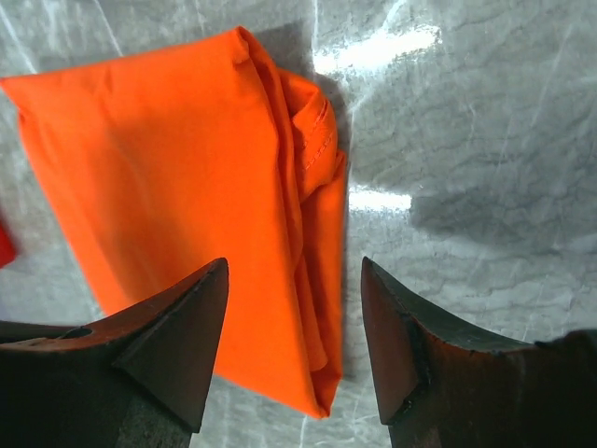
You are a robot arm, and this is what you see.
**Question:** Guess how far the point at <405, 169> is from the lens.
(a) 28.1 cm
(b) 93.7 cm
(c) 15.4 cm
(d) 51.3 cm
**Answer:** (c)

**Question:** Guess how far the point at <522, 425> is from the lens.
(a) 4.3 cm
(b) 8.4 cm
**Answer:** (a)

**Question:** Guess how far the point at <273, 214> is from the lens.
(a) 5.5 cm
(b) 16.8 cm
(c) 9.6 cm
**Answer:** (b)

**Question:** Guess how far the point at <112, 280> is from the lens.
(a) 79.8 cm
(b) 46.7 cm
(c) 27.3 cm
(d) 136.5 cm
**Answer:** (c)

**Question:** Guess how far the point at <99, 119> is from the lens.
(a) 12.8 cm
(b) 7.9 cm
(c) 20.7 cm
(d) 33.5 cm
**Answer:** (c)

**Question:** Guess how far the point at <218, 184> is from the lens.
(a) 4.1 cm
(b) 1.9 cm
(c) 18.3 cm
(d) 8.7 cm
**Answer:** (c)

